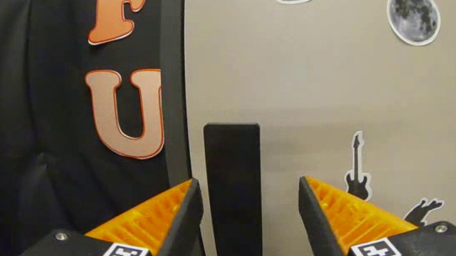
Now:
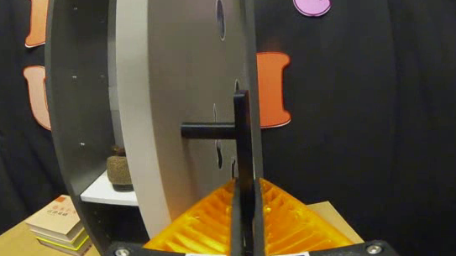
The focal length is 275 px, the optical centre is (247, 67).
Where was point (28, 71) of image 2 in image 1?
[92, 77]
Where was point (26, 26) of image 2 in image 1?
[90, 18]
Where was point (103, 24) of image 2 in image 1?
hidden
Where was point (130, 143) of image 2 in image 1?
moved
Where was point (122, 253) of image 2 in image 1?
on the gripper
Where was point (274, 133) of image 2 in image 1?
hidden
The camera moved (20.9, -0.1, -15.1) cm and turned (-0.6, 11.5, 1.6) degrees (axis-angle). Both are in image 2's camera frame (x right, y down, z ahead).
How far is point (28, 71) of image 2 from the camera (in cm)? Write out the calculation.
In image 1: (92, 77)
Lens distortion: too large to triangulate
Depth by eye ≈ 78.4 cm
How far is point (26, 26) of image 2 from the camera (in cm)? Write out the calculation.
In image 1: (90, 18)
Lens distortion: too large to triangulate
Depth by eye ≈ 80.6 cm
